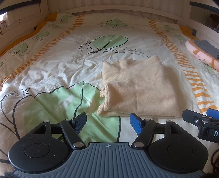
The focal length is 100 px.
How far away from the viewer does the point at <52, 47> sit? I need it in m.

0.553

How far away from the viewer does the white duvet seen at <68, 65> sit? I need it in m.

0.378

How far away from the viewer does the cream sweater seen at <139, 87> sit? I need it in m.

0.226

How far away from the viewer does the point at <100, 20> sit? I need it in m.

0.901

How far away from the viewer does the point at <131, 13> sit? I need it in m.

0.963

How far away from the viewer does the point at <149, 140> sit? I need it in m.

0.067

